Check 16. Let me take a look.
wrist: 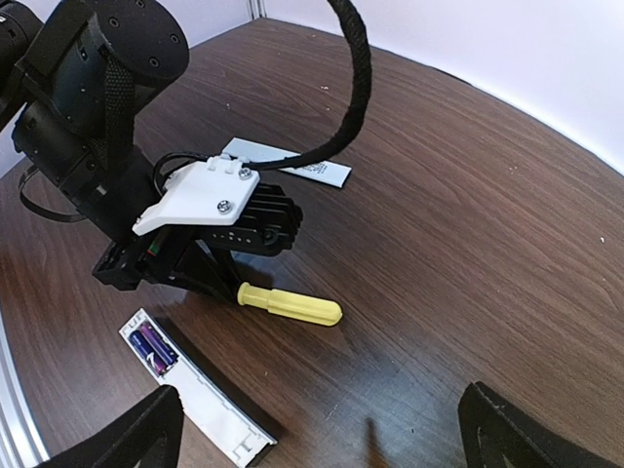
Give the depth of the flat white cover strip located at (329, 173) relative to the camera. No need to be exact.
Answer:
Approx. 34 cm
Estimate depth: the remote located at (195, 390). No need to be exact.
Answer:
Approx. 20 cm
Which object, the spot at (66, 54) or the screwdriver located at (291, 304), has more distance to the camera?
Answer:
The screwdriver located at (291, 304)
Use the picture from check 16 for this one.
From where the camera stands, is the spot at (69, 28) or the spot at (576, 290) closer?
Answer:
The spot at (69, 28)
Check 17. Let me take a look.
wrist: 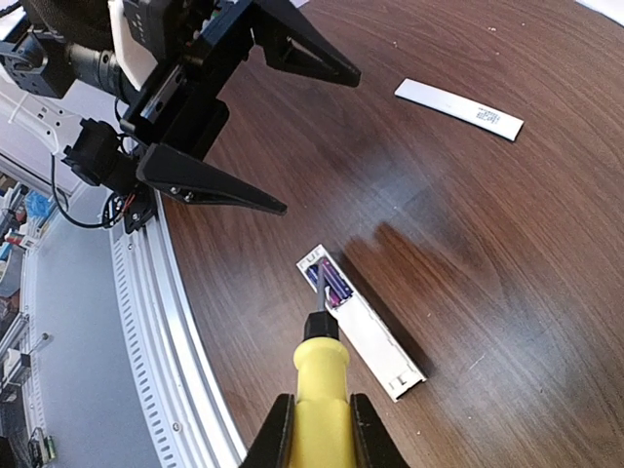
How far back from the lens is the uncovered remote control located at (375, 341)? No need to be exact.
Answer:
Approx. 25 cm
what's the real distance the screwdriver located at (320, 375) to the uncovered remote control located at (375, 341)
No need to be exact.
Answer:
Approx. 17 cm
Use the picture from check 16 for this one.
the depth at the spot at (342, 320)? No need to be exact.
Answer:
Approx. 25 cm
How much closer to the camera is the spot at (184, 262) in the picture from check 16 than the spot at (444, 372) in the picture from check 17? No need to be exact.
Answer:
4 cm
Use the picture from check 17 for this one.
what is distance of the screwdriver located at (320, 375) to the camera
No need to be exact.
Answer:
Approx. 9 cm
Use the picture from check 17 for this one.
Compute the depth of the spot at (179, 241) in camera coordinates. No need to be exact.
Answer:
Approx. 41 cm
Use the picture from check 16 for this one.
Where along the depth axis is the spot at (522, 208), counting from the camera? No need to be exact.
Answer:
Approx. 31 cm
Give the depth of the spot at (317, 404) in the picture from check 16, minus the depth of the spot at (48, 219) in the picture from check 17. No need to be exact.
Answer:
-45 cm
